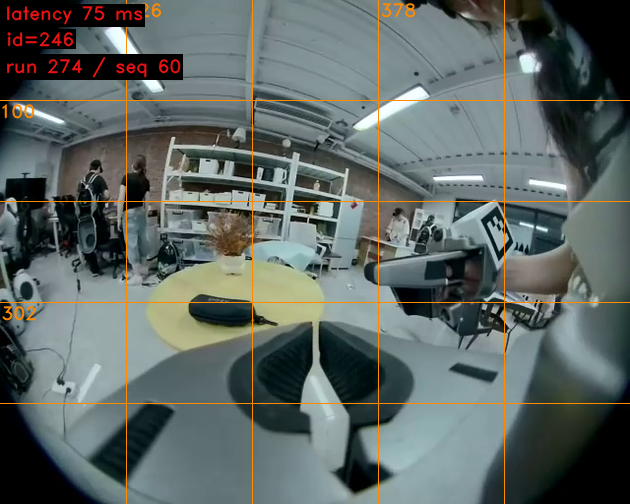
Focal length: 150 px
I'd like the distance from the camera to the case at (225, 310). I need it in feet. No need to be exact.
1 foot
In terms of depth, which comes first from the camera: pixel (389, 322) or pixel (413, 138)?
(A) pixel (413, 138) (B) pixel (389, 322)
B
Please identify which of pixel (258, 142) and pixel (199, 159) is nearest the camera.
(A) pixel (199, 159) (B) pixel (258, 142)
A
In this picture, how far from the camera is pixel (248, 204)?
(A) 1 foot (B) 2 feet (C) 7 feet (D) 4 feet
C
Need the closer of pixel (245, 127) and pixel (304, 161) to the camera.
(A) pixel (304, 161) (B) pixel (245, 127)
B
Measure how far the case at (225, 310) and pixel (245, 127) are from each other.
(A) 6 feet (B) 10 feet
B
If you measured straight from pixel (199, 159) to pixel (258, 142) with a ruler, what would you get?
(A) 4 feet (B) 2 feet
A
